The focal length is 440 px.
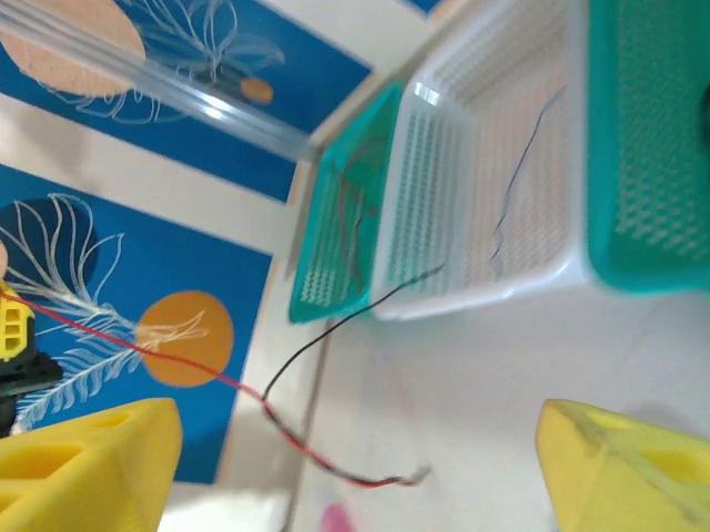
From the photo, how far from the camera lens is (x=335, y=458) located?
665 mm

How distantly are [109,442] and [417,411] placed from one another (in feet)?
1.65

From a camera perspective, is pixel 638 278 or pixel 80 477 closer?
pixel 80 477

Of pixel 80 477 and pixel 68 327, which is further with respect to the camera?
pixel 68 327

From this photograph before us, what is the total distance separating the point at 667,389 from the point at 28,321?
0.50 metres

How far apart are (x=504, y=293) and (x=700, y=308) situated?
0.13 m

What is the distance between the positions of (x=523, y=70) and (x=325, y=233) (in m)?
0.41

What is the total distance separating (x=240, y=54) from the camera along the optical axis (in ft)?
2.29

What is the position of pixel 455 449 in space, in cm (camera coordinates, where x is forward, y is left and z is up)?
(46.3, -10.9, -19.6)

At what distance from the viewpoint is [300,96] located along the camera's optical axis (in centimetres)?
77.2

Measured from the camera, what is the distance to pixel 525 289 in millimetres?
321

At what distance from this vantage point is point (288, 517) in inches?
30.24

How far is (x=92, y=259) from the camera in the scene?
2.269 ft

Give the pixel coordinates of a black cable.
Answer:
[336,325]

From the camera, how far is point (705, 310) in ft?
1.00

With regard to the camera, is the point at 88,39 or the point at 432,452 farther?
the point at 88,39

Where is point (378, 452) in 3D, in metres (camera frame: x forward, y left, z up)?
(0.576, -0.035, -0.248)

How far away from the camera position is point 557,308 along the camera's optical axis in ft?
1.34
